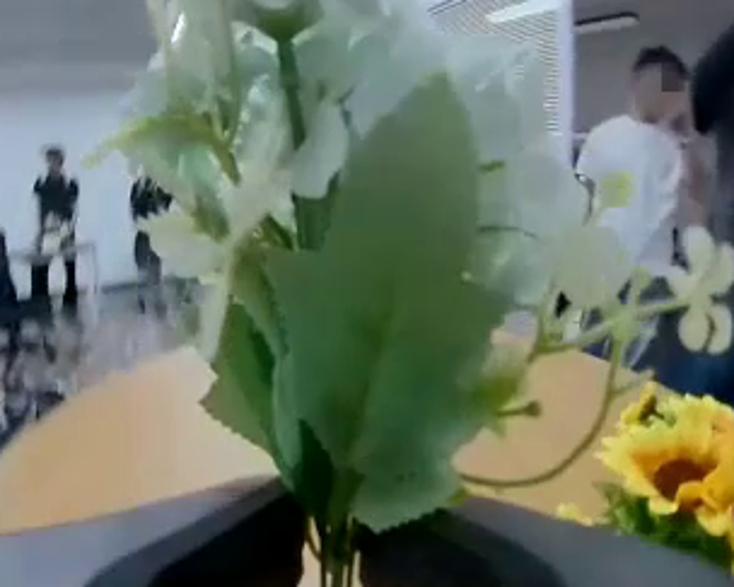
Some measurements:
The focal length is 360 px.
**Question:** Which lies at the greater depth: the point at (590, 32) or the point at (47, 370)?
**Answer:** The point at (590, 32)

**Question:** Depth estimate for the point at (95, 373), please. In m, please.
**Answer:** About 1.86 meters

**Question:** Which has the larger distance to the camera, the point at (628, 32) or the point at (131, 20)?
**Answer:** The point at (131, 20)

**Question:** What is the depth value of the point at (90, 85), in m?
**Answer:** About 3.17 meters

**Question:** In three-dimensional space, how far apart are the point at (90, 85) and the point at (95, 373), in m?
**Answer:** About 3.51 meters

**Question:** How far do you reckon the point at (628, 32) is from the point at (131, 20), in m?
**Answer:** About 4.95 meters

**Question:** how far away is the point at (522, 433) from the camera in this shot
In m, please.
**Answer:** About 0.41 meters

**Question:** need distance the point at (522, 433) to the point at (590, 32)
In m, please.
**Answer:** About 3.49 meters

